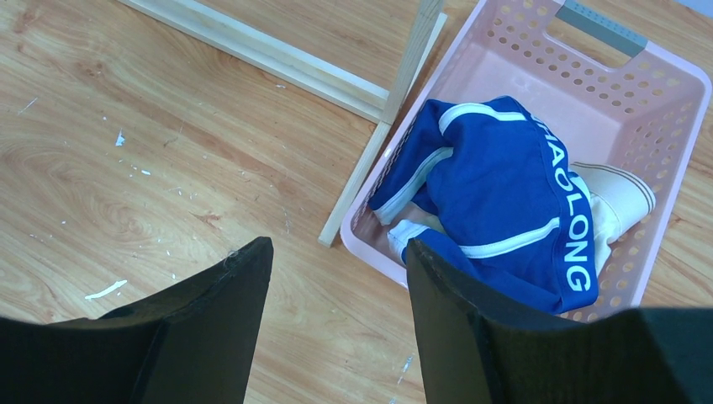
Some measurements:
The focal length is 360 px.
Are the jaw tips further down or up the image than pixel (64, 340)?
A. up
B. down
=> A
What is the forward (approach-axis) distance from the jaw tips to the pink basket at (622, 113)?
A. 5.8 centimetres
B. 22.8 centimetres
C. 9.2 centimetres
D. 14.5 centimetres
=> B
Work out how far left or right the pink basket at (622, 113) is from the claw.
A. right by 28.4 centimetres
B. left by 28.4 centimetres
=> A
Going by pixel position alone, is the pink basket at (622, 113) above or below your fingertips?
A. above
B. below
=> A
